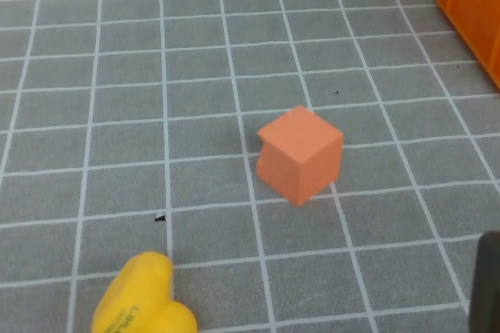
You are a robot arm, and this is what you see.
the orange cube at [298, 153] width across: 5.4 centimeters.
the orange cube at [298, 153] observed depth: 36.9 centimeters.
